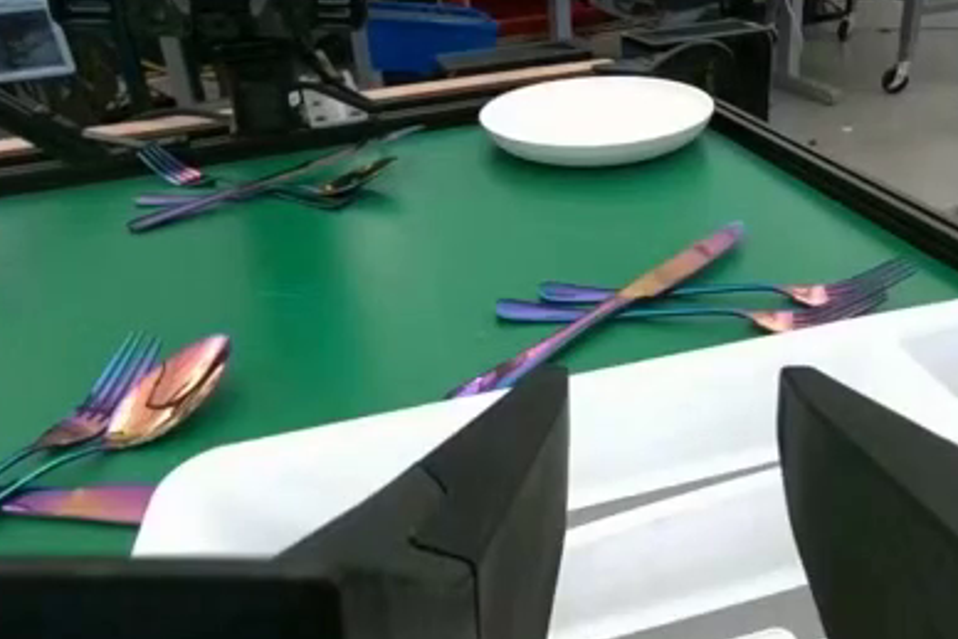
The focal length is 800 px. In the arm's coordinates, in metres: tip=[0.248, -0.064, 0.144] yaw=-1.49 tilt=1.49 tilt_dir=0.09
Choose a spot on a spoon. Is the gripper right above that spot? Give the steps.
Spoon: pixel (164, 398)
Where the gripper would land: below the picture
Error right in the picture ≈ -0.213 m
Error up in the picture ≈ 0.192 m
Picture right, in the arm's axes = (cos(yaw), sin(yaw)) = (cos(-1.49), sin(-1.49)) = (0.081, -0.997)
Picture up, in the arm's axes = (-sin(yaw), cos(yaw)) = (0.997, 0.081)
Move = error right × picture right + error up × picture up = -0.213 × (0.081, -0.997) + 0.192 × (0.997, 0.081) = (0.174, 0.228) m
Goal = tip + move = (0.248, -0.064) + (0.174, 0.228) = (0.422, 0.164) m
Length of the move = √(0.174² + 0.228²) = 0.287 m
Lined up (within 0.02 m)? 0.287 ≥ 0.02, so no
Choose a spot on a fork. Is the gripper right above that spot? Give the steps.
Fork: pixel (82, 425)
Where the gripper would land: below the picture
Error right in the picture ≈ -0.253 m
Error up in the picture ≈ 0.191 m
Picture right, in the arm's axes = (cos(yaw), sin(yaw)) = (cos(-1.49), sin(-1.49)) = (0.081, -0.997)
Picture up, in the arm's axes = (-sin(yaw), cos(yaw)) = (0.997, 0.081)
Move = error right × picture right + error up × picture up = -0.253 × (0.081, -0.997) + 0.191 × (0.997, 0.081) = (0.170, 0.268) m
Goal = tip + move = (0.248, -0.064) + (0.170, 0.268) = (0.418, 0.204) m
Length of the move = √(0.170² + 0.268²) = 0.317 m
Lined up (within 0.02 m)? 0.317 ≥ 0.02, so no
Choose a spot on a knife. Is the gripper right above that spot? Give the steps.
Knife: pixel (707, 250)
Where the gripper would land: below the picture
Error right in the picture ≈ 0.037 m
Error up in the picture ≈ 0.323 m
Picture right, in the arm's axes = (cos(yaw), sin(yaw)) = (cos(-1.49), sin(-1.49)) = (0.081, -0.997)
Picture up, in the arm's axes = (-sin(yaw), cos(yaw)) = (0.997, 0.081)
Move = error right × picture right + error up × picture up = 0.037 × (0.081, -0.997) + 0.323 × (0.997, 0.081) = (0.325, -0.011) m
Goal = tip + move = (0.248, -0.064) + (0.325, -0.011) = (0.573, -0.075) m
Length of the move = √(0.325² + (-0.011)²) = 0.325 m
Lined up (within 0.02 m)? 0.325 ≥ 0.02, so no
